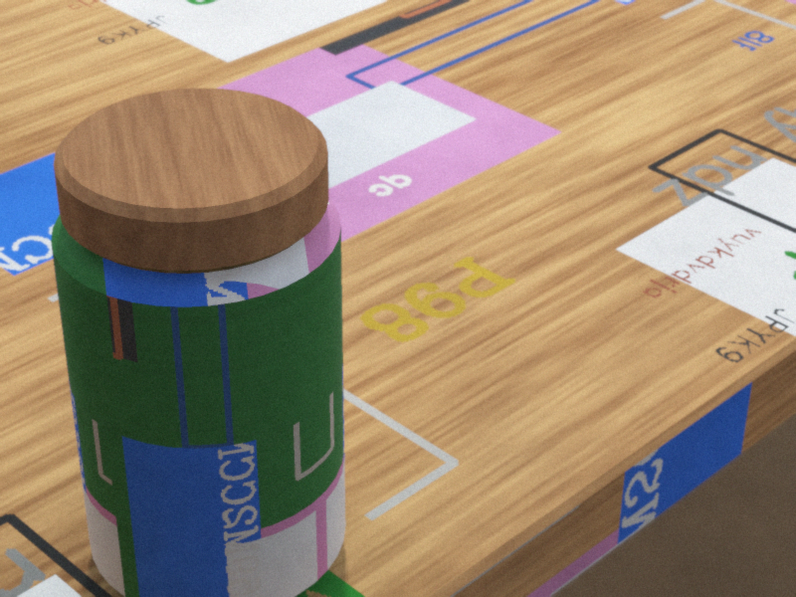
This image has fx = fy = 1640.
In this image, the spot at pixel column 6, row 462 is behind the jar seen at column 203, row 342 by roughly 9.7cm.
In camera coordinates, the spot at pixel column 111, row 335 has a depth of 33.3cm.
The spot at pixel column 583, row 582 is at a depth of 133.5cm.
The range from the camera to the spot at pixel column 19, row 571 is 39.2cm.
From the lens, the spot at pixel column 75, row 253 is about 33.6cm away.
Along the camera's viewing axis, the spot at pixel column 144, row 126 is 34.6cm out.
